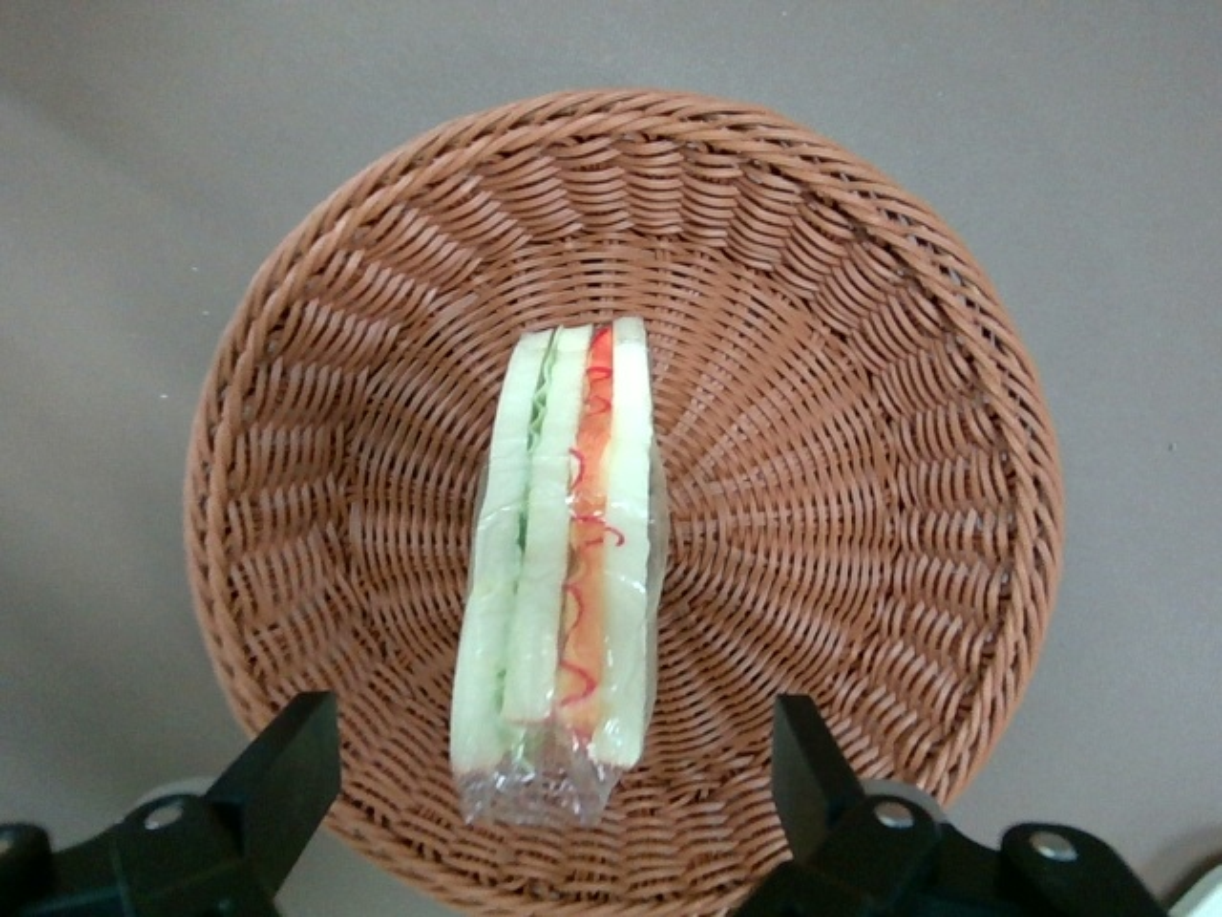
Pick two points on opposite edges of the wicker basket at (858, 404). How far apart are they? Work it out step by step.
True size ≈ 29.1 cm
Edges: (226, 690), (1005, 314)
Size in pixels = √((1005 - 226)² + (690 - 314)²) = 865 px
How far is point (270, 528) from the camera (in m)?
0.268
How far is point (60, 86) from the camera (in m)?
0.282
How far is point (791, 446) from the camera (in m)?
0.279
